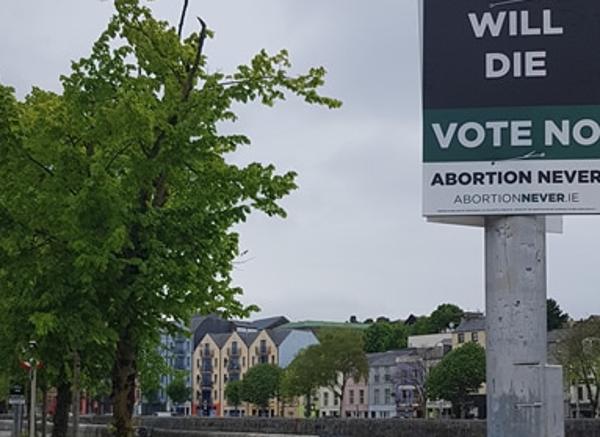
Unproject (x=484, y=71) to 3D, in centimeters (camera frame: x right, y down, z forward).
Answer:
(76, -60, 482)

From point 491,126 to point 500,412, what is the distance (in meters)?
1.15

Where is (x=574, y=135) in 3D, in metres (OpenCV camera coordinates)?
(1.11, -0.34, 4.75)

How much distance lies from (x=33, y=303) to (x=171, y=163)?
3230mm

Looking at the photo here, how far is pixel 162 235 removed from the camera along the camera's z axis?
1851 cm

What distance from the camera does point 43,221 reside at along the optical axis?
19.2 meters

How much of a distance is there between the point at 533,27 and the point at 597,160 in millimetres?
600

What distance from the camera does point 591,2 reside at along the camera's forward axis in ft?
15.7

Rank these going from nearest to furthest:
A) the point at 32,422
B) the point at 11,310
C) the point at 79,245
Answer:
the point at 79,245
the point at 11,310
the point at 32,422

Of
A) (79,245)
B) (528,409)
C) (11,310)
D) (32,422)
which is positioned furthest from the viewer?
(32,422)

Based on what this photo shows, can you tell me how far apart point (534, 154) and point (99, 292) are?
47.6 feet

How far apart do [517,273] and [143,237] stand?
1411 cm

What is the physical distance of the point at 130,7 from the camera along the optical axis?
19849 mm

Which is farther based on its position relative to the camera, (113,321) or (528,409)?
(113,321)

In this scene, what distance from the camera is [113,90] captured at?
19370 millimetres

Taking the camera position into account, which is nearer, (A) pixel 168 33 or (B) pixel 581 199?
(B) pixel 581 199

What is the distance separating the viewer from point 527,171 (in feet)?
15.7

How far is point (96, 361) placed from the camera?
29393 mm

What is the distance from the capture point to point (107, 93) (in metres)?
19.3

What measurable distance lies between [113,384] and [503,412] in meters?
15.7

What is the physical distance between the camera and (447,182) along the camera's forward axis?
4866mm

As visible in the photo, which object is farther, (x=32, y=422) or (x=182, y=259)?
(x=32, y=422)

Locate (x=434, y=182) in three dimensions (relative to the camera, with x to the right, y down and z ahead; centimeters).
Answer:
(56, -15, 489)
